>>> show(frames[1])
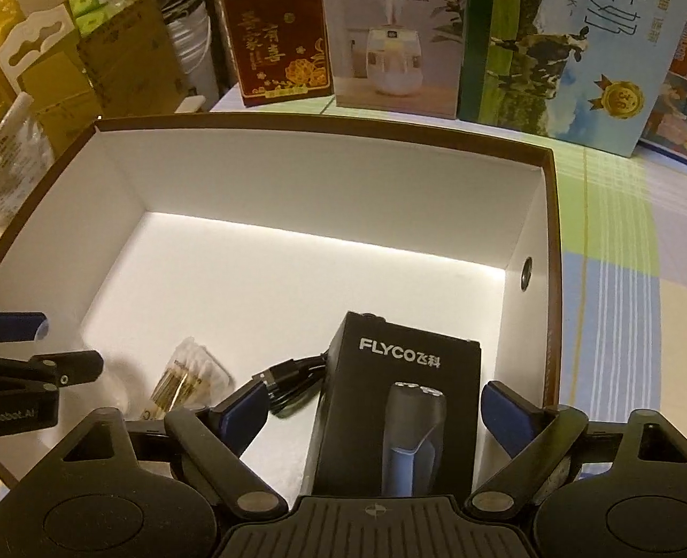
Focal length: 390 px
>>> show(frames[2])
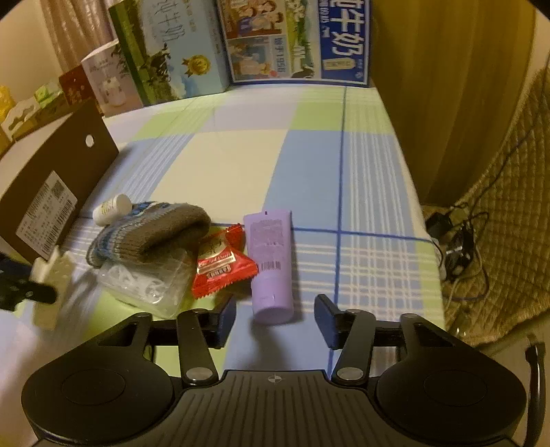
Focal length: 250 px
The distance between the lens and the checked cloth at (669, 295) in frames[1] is 25 centimeters.
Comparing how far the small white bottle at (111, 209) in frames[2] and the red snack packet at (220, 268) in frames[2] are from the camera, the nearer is the red snack packet.
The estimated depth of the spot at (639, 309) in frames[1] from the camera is 25 centimeters.
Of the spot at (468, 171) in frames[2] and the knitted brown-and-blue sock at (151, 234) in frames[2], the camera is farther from the spot at (468, 171) in frames[2].
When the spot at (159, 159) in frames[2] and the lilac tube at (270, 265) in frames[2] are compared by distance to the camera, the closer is the lilac tube at (270, 265) in frames[2].
